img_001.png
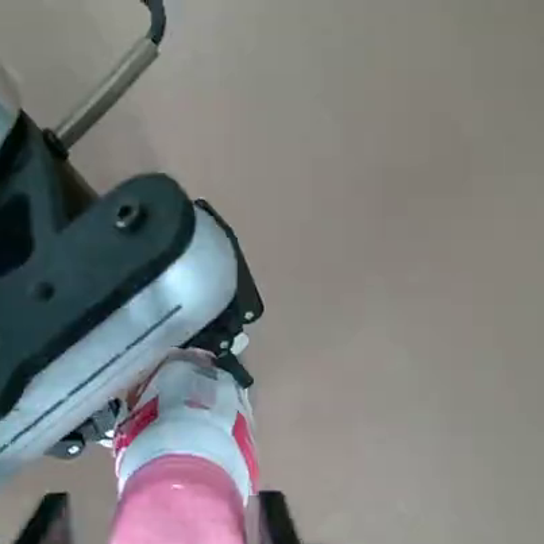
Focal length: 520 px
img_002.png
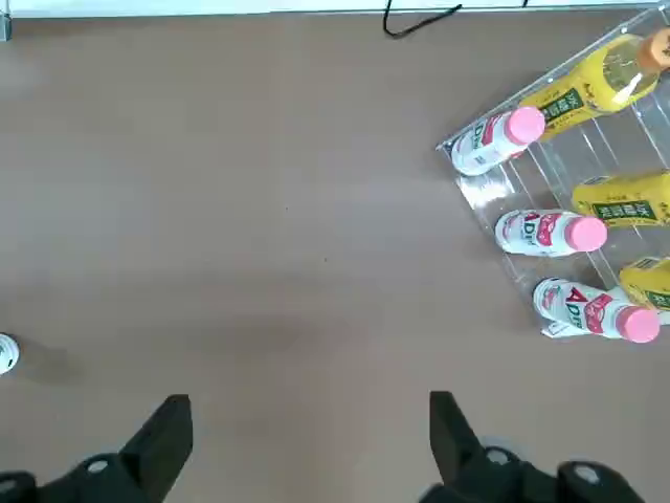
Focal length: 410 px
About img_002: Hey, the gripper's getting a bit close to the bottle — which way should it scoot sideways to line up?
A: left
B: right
B
